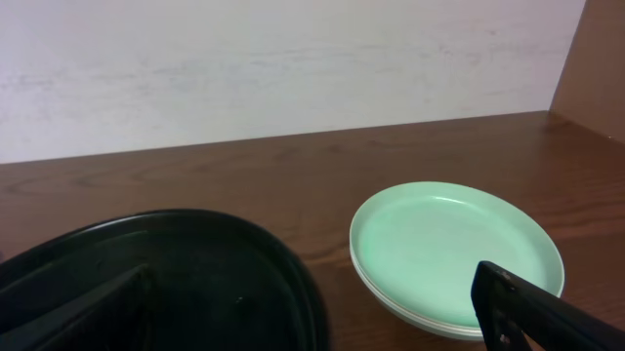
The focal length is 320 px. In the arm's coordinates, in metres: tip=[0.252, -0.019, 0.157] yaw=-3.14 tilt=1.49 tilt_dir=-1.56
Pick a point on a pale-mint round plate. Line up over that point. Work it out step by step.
Pale-mint round plate: pixel (433, 227)
Going straight down, the gripper lands: below the image
Error right in the image ≈ 0.122 m
Error up in the image ≈ 0.214 m
Image right, in the arm's axes = (cos(yaw), sin(yaw)) = (cos(-3.14), sin(-3.14)) = (-1.000, -0.002)
Image up, in the arm's axes = (-sin(yaw), cos(yaw)) = (0.002, -1.000)
Move = error right × image right + error up × image up = 0.122 × (-1.000, -0.002) + 0.214 × (0.002, -1.000) = (-0.122, -0.214) m
New position = tip + move = (0.252, -0.019) + (-0.122, -0.214) = (0.130, -0.233) m
Distance to move = √((-0.122)² + (-0.214)²) = 0.246 m
Lined up to begin with (within 0.02 m)? 0.246 ≥ 0.02, so no
